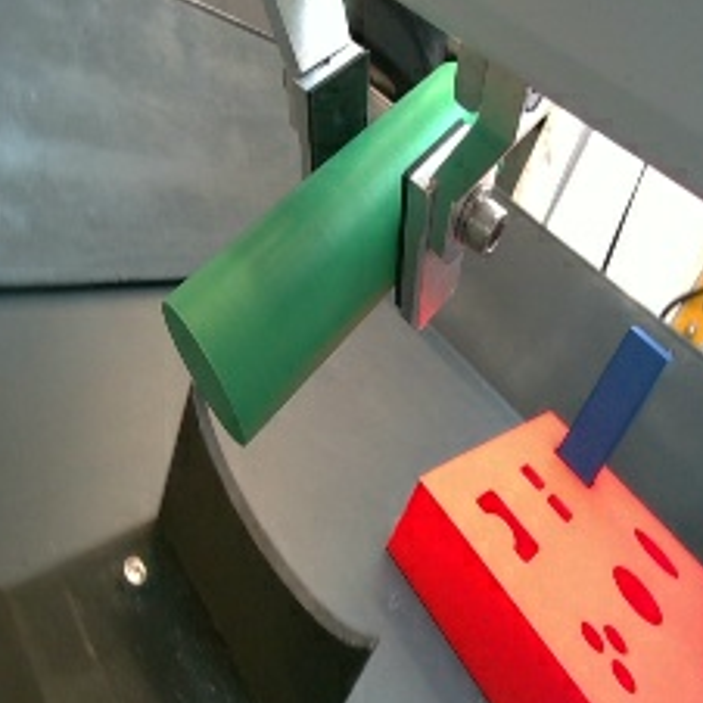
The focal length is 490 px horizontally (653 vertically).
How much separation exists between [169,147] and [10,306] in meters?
0.167

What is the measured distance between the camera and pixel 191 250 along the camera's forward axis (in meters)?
0.426

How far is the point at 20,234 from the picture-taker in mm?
323

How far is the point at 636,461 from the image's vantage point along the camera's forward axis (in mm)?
497

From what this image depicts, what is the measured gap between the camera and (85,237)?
0.356 metres

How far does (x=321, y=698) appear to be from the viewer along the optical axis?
192 mm

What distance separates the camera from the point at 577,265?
0.538m

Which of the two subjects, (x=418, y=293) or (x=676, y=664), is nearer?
(x=418, y=293)

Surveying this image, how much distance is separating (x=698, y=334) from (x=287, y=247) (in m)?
0.570

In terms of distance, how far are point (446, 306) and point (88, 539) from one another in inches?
18.12

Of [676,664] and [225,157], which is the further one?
[225,157]

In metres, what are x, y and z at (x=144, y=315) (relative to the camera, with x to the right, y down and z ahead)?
(-0.158, -0.021, 0.371)

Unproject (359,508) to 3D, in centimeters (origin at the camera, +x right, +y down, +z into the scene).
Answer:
(0.5, 8.2, 33.9)

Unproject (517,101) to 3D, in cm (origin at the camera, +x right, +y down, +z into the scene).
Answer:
(3.3, -3.8, 9.5)

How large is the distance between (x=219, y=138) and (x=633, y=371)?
1.297 ft

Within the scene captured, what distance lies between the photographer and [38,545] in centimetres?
22.5

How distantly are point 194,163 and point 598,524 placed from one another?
1.339 ft

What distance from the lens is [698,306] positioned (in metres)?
0.522

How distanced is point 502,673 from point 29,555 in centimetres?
24.7

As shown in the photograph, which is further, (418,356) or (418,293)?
(418,356)

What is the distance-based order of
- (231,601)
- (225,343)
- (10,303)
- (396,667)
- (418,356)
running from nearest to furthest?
(225,343) → (231,601) → (396,667) → (10,303) → (418,356)

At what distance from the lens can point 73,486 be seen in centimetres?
25.2

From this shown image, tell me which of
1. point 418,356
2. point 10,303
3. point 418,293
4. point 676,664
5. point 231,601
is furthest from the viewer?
point 418,356
